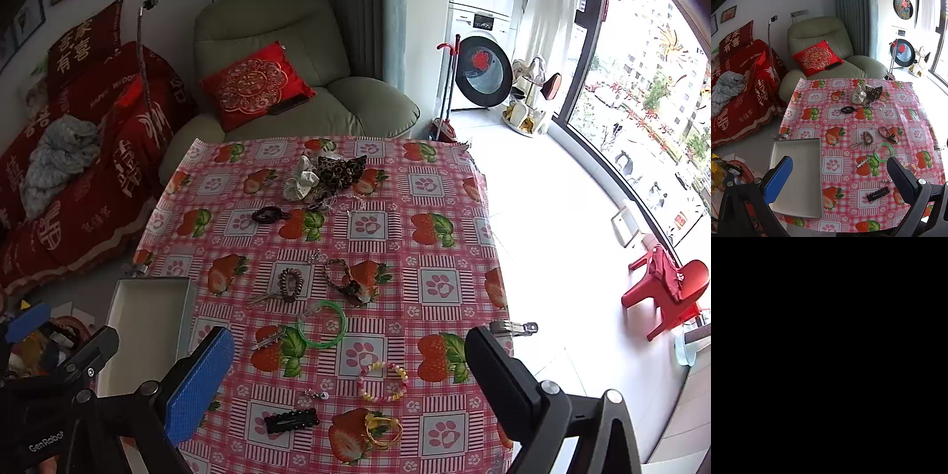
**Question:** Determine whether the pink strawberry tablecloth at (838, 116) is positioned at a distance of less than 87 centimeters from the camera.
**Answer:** yes

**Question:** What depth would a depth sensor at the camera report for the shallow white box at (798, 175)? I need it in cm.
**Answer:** 36.9 centimeters

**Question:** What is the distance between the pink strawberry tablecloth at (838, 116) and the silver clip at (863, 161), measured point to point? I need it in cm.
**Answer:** 23.6 centimeters

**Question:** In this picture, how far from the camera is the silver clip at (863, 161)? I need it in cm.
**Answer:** 36.5 centimeters

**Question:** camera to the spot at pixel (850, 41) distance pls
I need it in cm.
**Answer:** 119.9 centimeters

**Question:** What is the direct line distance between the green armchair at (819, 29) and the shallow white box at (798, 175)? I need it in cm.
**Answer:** 143.9 centimeters

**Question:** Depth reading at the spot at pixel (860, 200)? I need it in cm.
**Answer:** 28.9 centimeters

